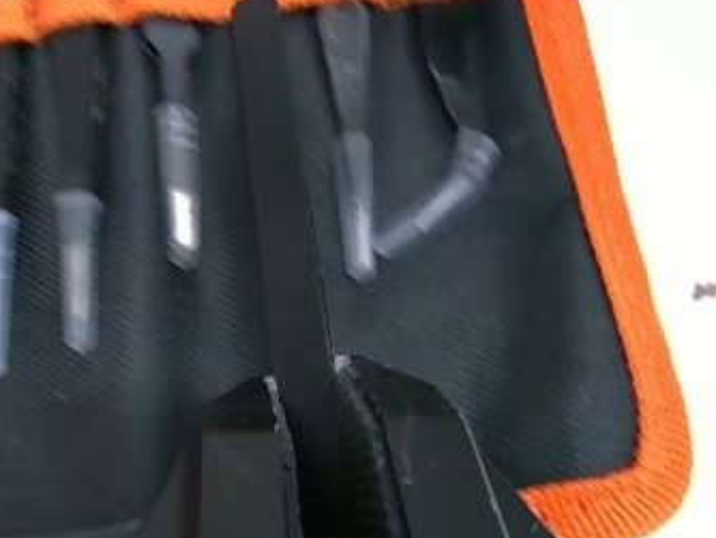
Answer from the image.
So which is further, the point at (22, 41) or the point at (16, 449)? the point at (22, 41)
Please verify whether the lens is less than 20 cm from the black tweezer at (275, 185). Reply YES or NO. YES
Guess how far the point at (112, 219) is from the lens. 13 cm
depth of the point at (144, 138) 14 cm
